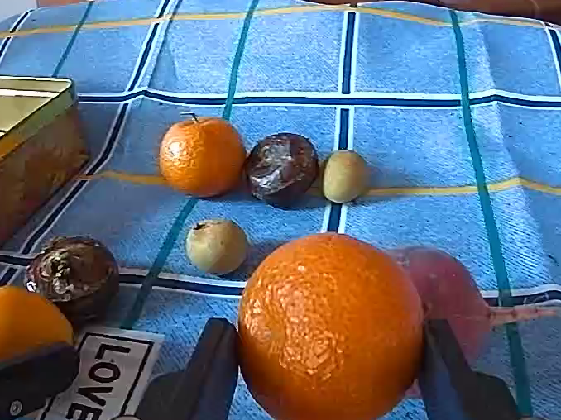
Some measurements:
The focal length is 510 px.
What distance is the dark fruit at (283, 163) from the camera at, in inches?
I'd estimate 10.1 in.

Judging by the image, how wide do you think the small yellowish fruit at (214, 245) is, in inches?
Somewhere near 1.1 in.

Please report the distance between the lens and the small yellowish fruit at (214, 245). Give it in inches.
I'd estimate 8.4 in.

